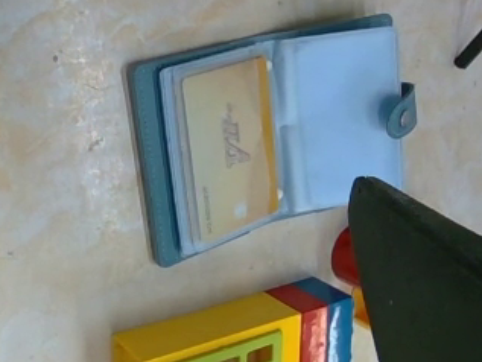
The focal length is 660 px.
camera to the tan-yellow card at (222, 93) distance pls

0.32 m or so.

